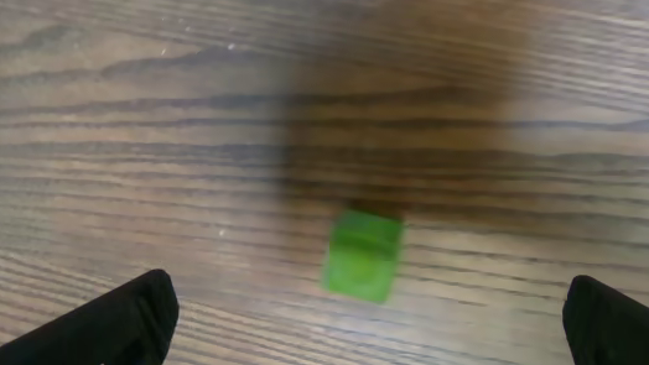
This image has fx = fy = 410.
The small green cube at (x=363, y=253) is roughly 1.0 inches across.
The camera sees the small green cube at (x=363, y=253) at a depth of 5.9 inches.
